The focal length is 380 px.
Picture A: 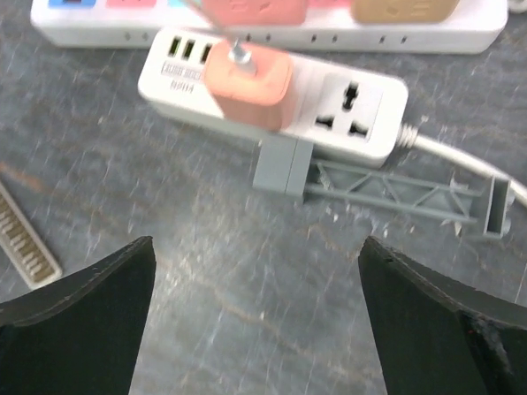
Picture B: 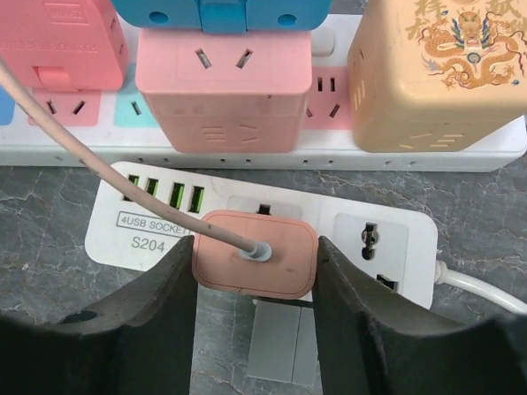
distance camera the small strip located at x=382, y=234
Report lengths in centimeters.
About 17 cm
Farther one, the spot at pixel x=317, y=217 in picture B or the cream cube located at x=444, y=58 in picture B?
The spot at pixel x=317, y=217 in picture B
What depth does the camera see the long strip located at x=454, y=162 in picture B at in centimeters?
About 19 cm
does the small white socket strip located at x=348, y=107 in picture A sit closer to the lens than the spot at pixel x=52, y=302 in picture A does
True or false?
False
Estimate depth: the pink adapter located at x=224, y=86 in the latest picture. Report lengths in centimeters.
About 13 cm
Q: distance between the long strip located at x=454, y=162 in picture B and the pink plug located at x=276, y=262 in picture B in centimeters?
About 12 cm
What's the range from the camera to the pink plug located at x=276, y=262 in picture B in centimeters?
About 13 cm
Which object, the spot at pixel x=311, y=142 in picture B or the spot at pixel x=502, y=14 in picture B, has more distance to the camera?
The spot at pixel x=311, y=142 in picture B
